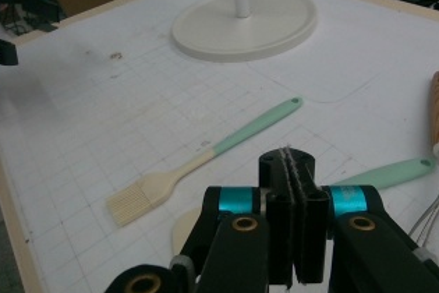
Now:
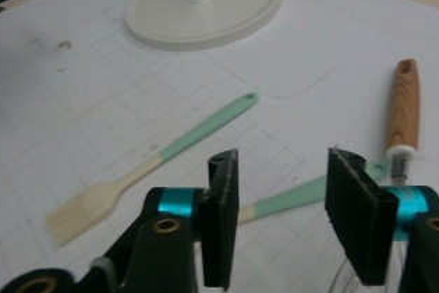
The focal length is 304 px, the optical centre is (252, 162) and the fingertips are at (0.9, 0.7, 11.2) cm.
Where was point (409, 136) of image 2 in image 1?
out of view
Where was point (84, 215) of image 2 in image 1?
[142, 201]
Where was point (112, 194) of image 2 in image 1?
[168, 183]
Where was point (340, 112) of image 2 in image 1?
[382, 115]
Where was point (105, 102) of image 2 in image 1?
[156, 104]
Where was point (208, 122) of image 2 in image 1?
[257, 121]
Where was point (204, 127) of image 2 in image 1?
[254, 126]
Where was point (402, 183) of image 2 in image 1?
out of view
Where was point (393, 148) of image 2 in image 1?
out of view
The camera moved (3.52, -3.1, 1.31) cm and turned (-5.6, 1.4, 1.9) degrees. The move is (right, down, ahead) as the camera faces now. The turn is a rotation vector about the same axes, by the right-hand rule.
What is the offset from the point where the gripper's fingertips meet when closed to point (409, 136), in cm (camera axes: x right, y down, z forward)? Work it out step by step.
Same point in image 1: out of view, so can't triangulate
Depth: about 21.5 cm
Right of the camera = (x - centre x) * depth / focal length = (409 - 252) * 21.5 / 304 = 11.1 cm
Down from the camera = (y - centre y) * depth / focal length = (136 - 162) * 21.5 / 304 = -1.8 cm
From the fingertips = (right, down, depth) - fingertips = (11.1, -1.8, 21.5) - (0.9, 0.7, 11.2) = (10.2, -2.5, 10.3) cm
Between the fingers? no
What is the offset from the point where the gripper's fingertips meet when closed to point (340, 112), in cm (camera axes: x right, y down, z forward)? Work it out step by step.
Same point in image 1: (382, 115)
Lens distortion: small
With the camera's turn undone = (382, 115) rotated by (5.6, -1.4, -1.9) degrees = (374, 80)
Shift in x = 374 - 340 = 34 px
Pixels from centre = 374 - 252 = 122 px
Depth = (focal length * move right - pixels from centre * move ahead) / shift = (304 * 3.52 - 122 * 1.31) / 34 = (1070.08 - 159.82) / 34 = 910.26 / 34 = 26.8 cm
Right of the camera = (x - centre x) * depth / focal length = (340 - 252) * 26.8 / 304 = 7.8 cm
Down from the camera = (y - centre y) * depth / focal length = (112 - 162) * 26.8 / 304 = -4.4 cm
From the fingertips = (right, down, depth) - fingertips = (7.8, -4.4, 26.8) - (0.9, 0.7, 11.2) = (6.9, -5.1, 15.6) cm
Between the fingers? no
